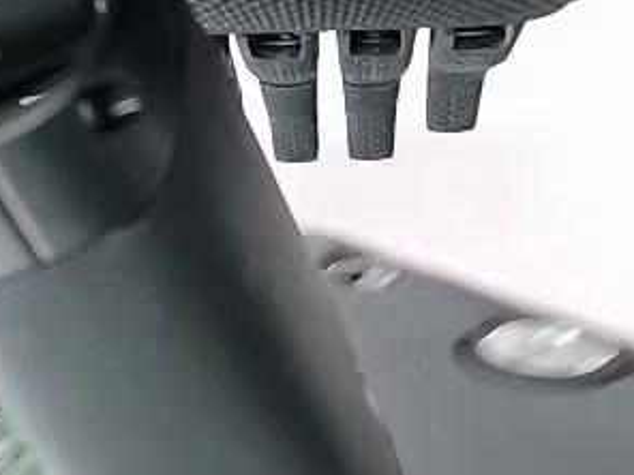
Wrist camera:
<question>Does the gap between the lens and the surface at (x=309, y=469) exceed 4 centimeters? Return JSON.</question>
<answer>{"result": true}</answer>
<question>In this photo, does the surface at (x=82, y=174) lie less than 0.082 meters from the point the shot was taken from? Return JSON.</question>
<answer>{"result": true}</answer>
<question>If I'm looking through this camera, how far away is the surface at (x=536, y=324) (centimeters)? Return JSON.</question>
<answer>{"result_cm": 79.5}</answer>
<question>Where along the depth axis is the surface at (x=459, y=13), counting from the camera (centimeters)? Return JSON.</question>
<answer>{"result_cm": 8.6}</answer>
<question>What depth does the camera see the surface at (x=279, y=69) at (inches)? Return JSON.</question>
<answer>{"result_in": 5.3}</answer>
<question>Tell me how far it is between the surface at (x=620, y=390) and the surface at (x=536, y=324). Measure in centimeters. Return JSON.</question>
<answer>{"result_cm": 16.2}</answer>
